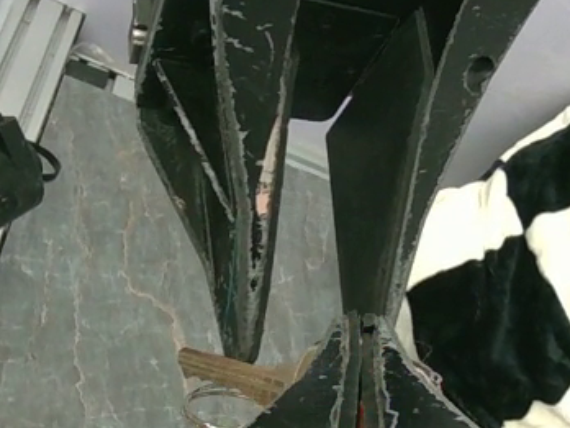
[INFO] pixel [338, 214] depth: 20.7 cm
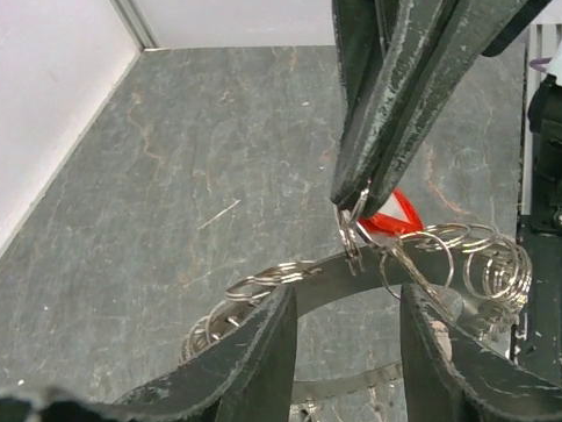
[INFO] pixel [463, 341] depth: 9.4 cm
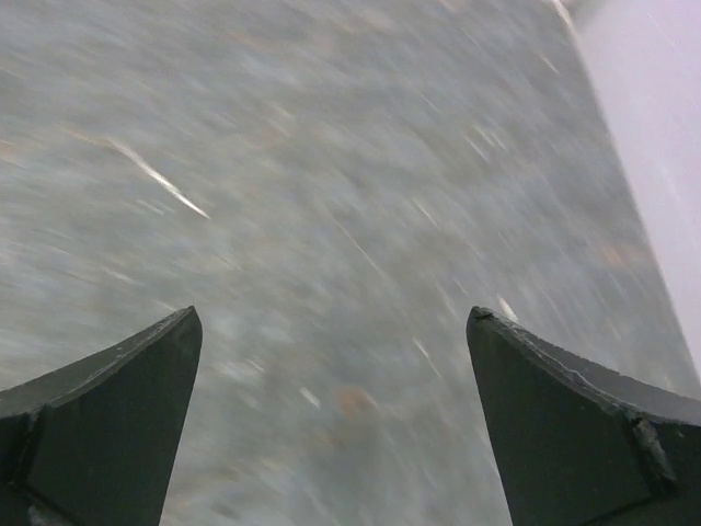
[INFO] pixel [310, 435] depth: 23.5 cm
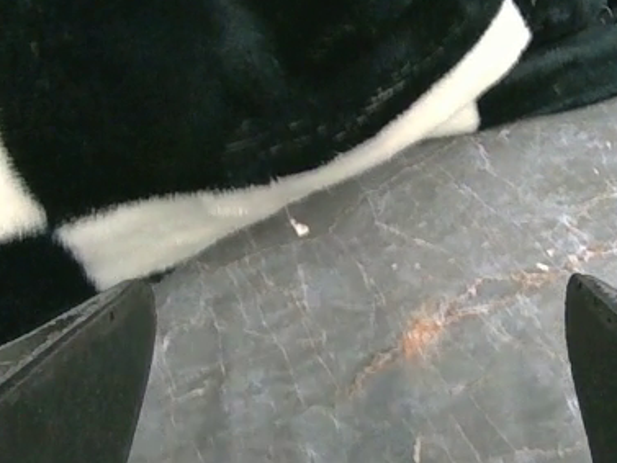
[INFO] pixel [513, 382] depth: 21.7 cm
